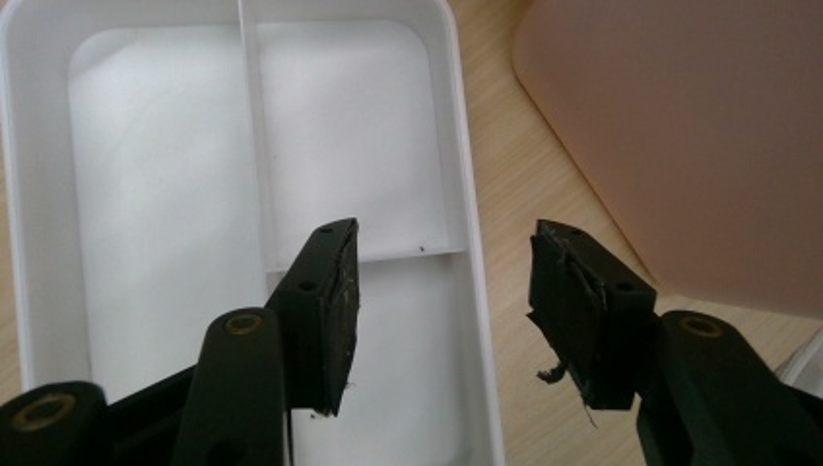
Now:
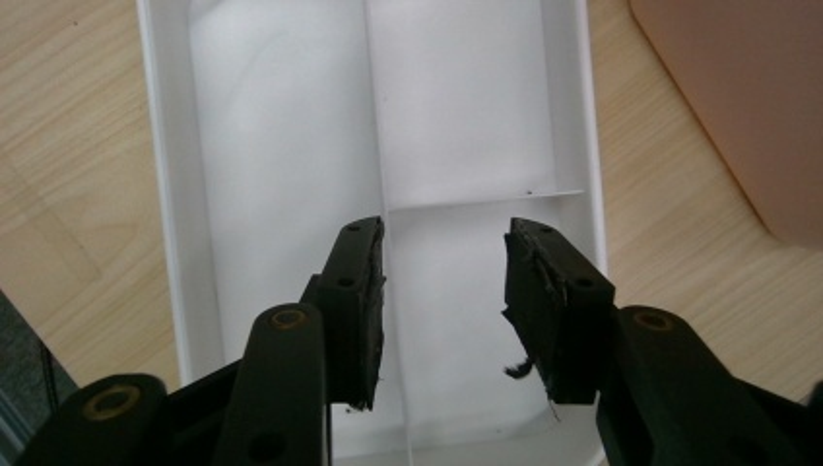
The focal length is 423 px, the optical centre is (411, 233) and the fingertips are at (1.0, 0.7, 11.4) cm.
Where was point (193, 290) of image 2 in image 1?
[55, 368]
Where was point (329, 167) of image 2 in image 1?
[216, 228]
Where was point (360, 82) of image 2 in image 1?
[248, 141]
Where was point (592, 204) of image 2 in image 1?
[473, 265]
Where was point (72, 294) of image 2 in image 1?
out of view
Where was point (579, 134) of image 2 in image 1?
[460, 195]
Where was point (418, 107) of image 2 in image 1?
[309, 166]
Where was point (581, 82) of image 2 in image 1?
[459, 144]
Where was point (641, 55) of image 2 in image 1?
[527, 115]
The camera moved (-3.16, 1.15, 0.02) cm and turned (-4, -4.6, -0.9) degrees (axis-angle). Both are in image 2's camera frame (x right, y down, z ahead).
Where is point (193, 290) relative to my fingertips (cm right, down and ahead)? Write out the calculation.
Same point in image 1: (55, 368)
Lens distortion: small
Corrected for the turn = (55, 368) rotated by (4, 4.6, 0.9) degrees = (113, 324)
Disparity in x = 113 - 193 = -80 px
Pixels from centre = 113 - 411 = -298 px
Depth = (focal length · move right - pixels from centre · move ahead) / disparity = (423 · (-3.16) - (-298) · 0.02) / (-80) = (-1336.68 - (-5.96)) / (-80) = -1330.72 / (-80) = 16.6 cm
Right of the camera = (x - centre x) · depth / focal length = (193 - 411) · 16.6 / 423 = -8.6 cm
Down from the camera = (y - centre y) · depth / focal length = (290 - 233) · 16.6 / 423 = 2.2 cm
Offset = (right, down, depth) - fingertips = (-8.6, 2.2, 16.6) - (1.0, 0.7, 11.4) = (-9.6, 1.5, 5.2) cm
Between the fingers? no
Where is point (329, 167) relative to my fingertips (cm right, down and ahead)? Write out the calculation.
Same point in image 1: (216, 228)
Lens distortion: small
Corrected for the turn = (216, 228) rotated by (4, 4.6, 0.9) degrees = (256, 196)
Disparity in x = 256 - 329 = -73 px
Pixels from centre = 256 - 411 = -155 px
Depth = (focal length · move right - pixels from centre · move ahead) / disparity = (423 · (-3.16) - (-155) · 0.02) / (-73) = (-1336.68 - (-3.1)) / (-73) = -1333.58 / (-73) = 18.3 cm
Right of the camera = (x - centre x) · depth / focal length = (329 - 411) · 18.3 / 423 = -3.5 cm
Down from the camera = (y - centre y) · depth / focal length = (167 - 233) · 18.3 / 423 = -2.9 cm
Offset = (right, down, depth) - fingertips = (-3.5, -2.9, 18.3) - (1.0, 0.7, 11.4) = (-4.5, -3.6, 6.9) cm
Between the fingers? no
